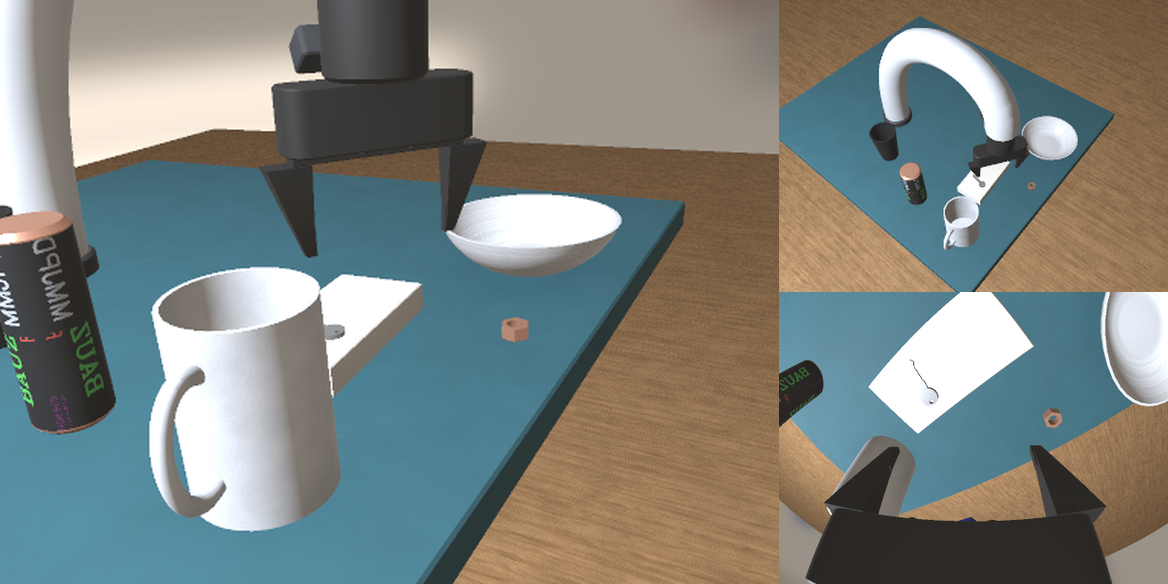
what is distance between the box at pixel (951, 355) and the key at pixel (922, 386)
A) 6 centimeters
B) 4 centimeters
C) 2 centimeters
B
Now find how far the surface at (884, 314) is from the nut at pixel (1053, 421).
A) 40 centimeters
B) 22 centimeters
B
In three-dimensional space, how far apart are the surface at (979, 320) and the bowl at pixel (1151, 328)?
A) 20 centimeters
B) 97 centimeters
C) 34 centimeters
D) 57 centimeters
A
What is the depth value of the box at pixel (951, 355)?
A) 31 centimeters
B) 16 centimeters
B
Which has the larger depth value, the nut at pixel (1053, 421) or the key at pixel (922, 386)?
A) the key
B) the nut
B
